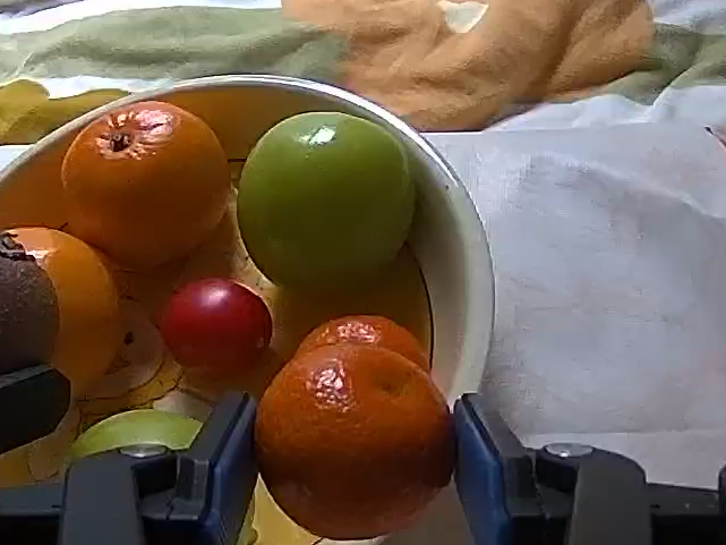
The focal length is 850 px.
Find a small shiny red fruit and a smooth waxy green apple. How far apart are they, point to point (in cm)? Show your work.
Small shiny red fruit: pixel (215, 322), depth: about 24.5 cm
Smooth waxy green apple: pixel (327, 197), depth: about 24.4 cm
Difference across the image: about 4.9 cm
Depth difference = 24.5 - 24.4 = 0.1 cm
Total distance = sqrt(difference across the image^2 + depth difference^2) = sqrt(4.9^2 + 0.1^2) = 4.9 cm
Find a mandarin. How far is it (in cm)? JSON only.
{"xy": [353, 439], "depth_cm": 12.6}
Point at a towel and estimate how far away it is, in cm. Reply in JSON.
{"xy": [674, 250], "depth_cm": 26.1}
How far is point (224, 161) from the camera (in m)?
0.284
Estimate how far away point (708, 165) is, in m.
0.283
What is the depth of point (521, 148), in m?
0.308
